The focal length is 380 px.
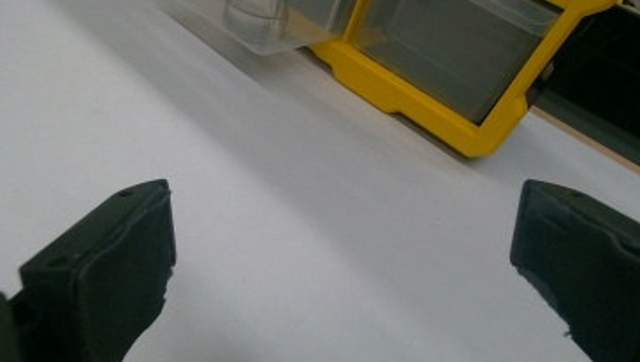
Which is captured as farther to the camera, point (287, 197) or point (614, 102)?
point (614, 102)

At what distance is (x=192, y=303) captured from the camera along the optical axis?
0.133 metres

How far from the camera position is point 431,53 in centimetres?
25.9

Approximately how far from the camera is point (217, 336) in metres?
0.128

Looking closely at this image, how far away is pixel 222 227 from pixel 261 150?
0.058 m

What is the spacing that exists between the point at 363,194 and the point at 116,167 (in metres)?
0.121

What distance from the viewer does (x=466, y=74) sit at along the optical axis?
25.0 cm

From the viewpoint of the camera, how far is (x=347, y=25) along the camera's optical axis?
286 millimetres

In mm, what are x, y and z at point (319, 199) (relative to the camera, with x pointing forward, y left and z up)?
(193, 1, -9)

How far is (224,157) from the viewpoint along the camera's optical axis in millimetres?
191

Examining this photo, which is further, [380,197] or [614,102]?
[614,102]

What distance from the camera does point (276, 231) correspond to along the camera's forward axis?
16.8cm

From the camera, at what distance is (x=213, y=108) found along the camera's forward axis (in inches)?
8.60

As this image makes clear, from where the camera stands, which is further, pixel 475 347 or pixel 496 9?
pixel 496 9

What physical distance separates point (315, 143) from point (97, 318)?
6.86 inches

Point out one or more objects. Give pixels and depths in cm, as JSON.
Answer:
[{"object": "pulled-out drawer", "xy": [255, 7], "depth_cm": 22.1}]

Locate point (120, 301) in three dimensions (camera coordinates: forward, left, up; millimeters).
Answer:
(69, 36, -22)

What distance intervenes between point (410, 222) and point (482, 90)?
0.357ft
